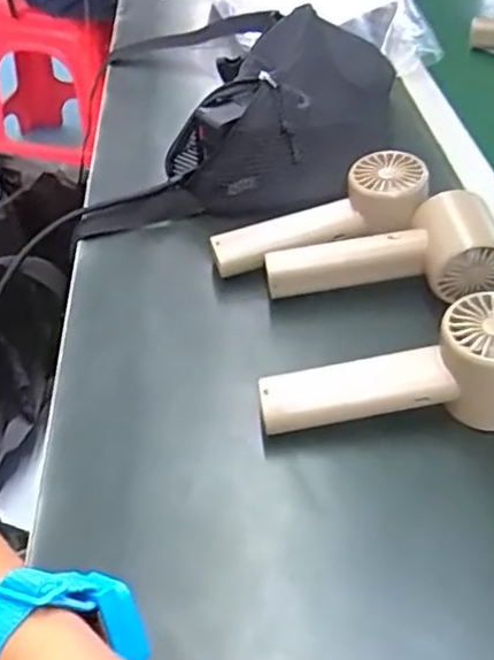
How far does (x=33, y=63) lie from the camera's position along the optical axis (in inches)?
71.19

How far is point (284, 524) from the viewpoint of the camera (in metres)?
0.358

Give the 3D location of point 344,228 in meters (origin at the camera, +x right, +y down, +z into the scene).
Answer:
(0.068, -0.071, 0.476)

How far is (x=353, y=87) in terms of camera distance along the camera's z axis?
0.571 meters

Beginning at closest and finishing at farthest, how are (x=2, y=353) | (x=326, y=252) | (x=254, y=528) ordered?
(x=254, y=528), (x=326, y=252), (x=2, y=353)

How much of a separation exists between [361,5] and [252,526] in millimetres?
659

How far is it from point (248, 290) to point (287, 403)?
0.122m

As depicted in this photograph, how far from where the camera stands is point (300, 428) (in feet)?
1.265

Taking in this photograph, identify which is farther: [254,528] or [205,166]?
[205,166]

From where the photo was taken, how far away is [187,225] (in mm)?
527

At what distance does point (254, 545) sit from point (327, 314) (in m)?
0.167

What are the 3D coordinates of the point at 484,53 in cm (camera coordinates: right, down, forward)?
(27.6, -32.1, 76.5)

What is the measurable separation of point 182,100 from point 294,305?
1.187 ft

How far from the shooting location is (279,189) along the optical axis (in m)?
0.530

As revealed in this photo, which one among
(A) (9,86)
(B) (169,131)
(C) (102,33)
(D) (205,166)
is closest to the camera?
(D) (205,166)

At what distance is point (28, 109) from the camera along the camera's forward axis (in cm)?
190.3

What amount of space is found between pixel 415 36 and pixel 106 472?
1.841 ft

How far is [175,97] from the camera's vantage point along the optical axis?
0.733 m

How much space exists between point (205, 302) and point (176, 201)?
0.332 ft

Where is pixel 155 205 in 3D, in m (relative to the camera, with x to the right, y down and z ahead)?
(-0.070, -0.096, 0.530)

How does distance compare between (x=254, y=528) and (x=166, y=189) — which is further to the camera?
(x=166, y=189)

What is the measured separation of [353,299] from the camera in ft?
1.538

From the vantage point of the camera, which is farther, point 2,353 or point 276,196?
point 2,353
